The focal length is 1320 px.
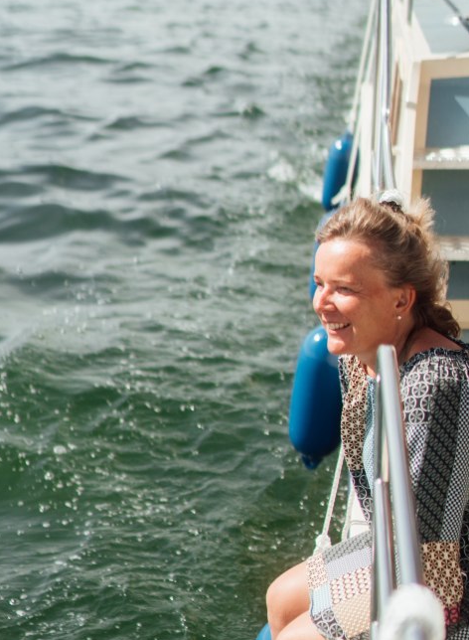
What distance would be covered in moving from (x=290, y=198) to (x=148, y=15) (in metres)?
16.2

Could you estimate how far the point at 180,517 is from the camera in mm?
6063

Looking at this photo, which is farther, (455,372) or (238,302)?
(238,302)

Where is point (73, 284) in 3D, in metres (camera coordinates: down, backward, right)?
(-0.26, -9.56, -1.18)

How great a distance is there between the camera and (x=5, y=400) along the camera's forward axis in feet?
24.4

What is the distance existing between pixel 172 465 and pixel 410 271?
3859mm

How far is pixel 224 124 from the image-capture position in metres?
15.9

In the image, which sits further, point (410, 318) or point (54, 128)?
point (54, 128)

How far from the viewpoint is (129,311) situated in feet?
29.3

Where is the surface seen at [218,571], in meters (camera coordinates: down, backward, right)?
(1.06, -5.56, -0.07)

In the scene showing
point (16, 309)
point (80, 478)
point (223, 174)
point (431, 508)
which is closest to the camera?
point (431, 508)

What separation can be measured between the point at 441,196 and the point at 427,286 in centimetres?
294

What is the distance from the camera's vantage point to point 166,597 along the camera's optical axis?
5370mm

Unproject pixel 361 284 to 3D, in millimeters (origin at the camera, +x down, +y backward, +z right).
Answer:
(-76, -2854, 274)

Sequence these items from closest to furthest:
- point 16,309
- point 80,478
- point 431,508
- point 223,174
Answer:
1. point 431,508
2. point 80,478
3. point 16,309
4. point 223,174

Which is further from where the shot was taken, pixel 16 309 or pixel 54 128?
pixel 54 128

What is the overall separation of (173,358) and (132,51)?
50.5 ft

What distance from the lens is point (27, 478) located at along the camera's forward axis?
6509 millimetres

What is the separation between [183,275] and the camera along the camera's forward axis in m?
9.72

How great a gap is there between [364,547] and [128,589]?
262 cm

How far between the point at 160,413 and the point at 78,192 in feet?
18.4

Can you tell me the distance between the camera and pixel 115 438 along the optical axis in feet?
22.6

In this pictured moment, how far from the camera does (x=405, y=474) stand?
221 centimetres
